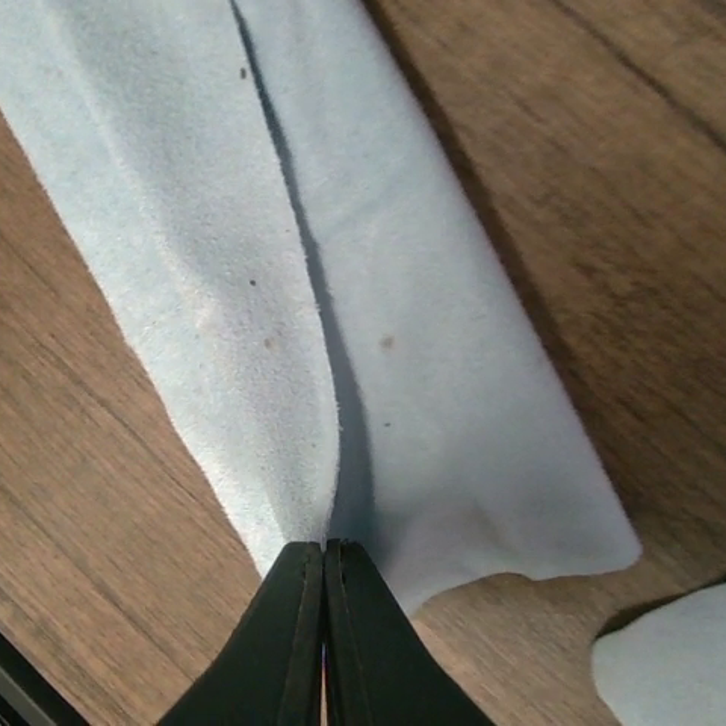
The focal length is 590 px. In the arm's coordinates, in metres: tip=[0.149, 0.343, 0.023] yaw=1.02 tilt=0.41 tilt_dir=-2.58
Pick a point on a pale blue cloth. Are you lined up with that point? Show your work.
Pale blue cloth: pixel (286, 273)
Spot straight below the gripper: (330, 563)
Gap right in the image ≈ -0.008 m
Gap up in the image ≈ 0.048 m
Image right, in the arm's axes = (cos(yaw), sin(yaw)) = (cos(1.02), sin(1.02)) = (0.523, 0.852)
Image up, in the arm's axes = (-sin(yaw), cos(yaw)) = (-0.852, 0.523)
Move = gap right * image right + gap up * image up = -0.008 * (0.523, 0.852) + 0.048 * (-0.852, 0.523) = (-0.045, 0.018) m
Goal = tip + move = (0.149, 0.343) + (-0.045, 0.018) = (0.104, 0.361) m
Distance to move = sqrt((-0.045)^2 + 0.018^2) = 0.048 m
Lined up (within 0.02 m)? 0.048 >= 0.02, so no
